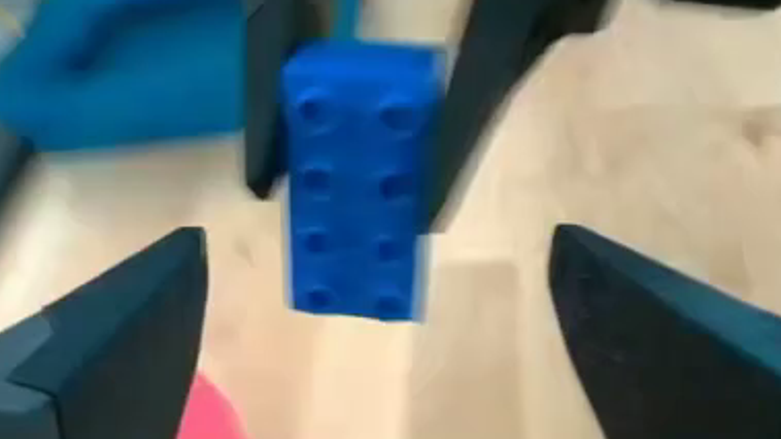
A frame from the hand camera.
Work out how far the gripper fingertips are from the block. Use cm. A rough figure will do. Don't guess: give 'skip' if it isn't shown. About 4 cm.
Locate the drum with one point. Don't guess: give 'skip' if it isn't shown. skip
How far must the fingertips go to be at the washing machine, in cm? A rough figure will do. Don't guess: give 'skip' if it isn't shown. skip
